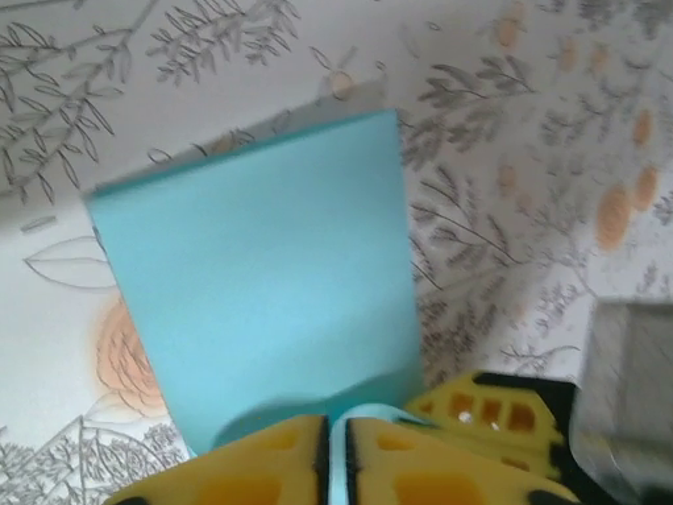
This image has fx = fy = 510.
Where along the depth axis is the sheet at 258,277, counting from the camera? -> about 164 mm
Looking at this photo, what's the depth of the spot at 87,414? -> about 139 mm
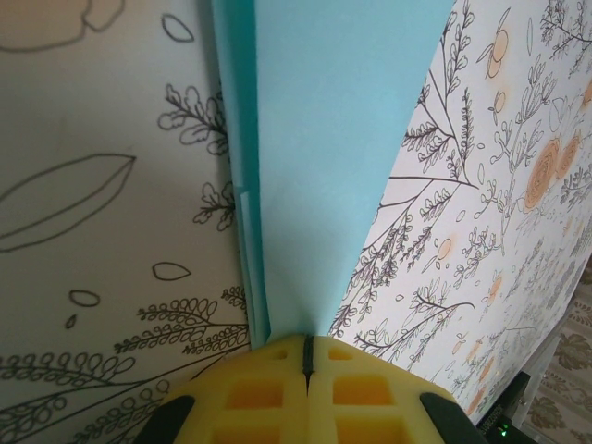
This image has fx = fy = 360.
Where along the depth axis is the spot at 561,125, counting from the camera? -> about 180 mm
Looking at this photo, what's the depth of the paper at 333,139? -> about 69 mm
